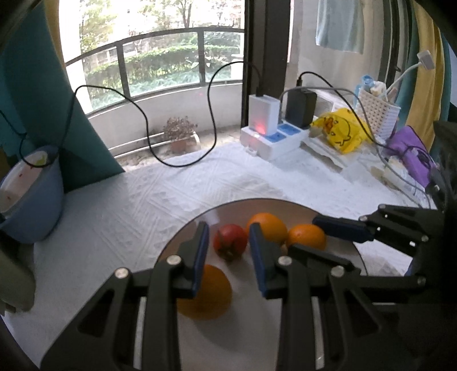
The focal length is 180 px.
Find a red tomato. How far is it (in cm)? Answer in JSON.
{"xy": [230, 241], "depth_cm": 12.6}
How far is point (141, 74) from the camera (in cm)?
124.1
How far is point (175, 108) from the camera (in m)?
1.485
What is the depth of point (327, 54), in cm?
108.8
